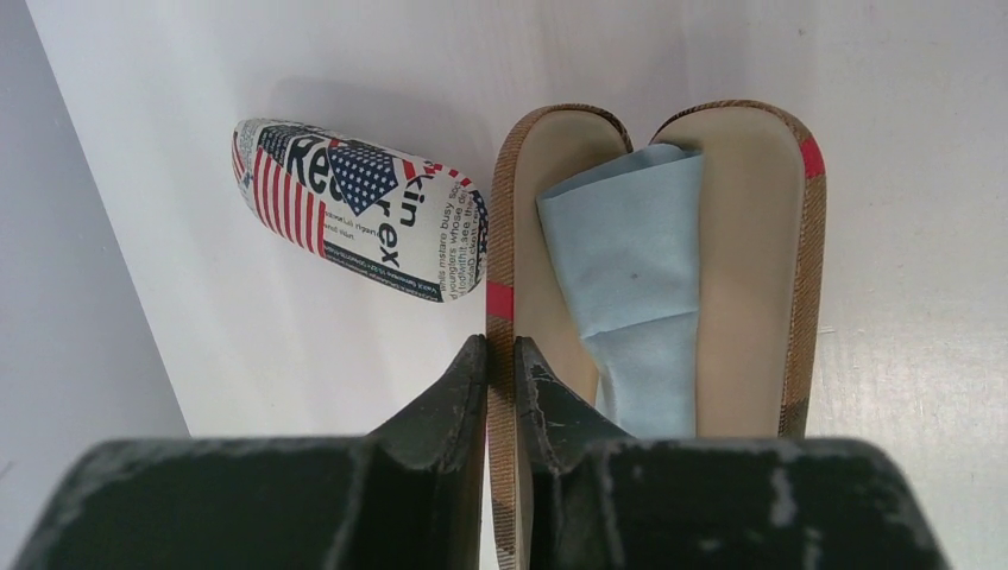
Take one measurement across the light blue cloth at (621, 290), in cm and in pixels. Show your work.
Real size: about 4.3 cm
Edges: (561, 289), (698, 292)
Apparent size = sqrt((698 - 561)^2 + (292 - 289)^2) = 137 px
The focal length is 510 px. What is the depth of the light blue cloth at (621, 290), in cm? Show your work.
Distance from the camera = focal length * real size / apparent size = 510 * 4.3 / 137 = 16.0 cm
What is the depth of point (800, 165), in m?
0.127
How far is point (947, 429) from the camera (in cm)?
16.6
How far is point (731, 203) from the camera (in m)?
0.147
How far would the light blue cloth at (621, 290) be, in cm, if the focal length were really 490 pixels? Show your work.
Distance from the camera = focal length * real size / apparent size = 490 * 4.3 / 137 = 15.4 cm
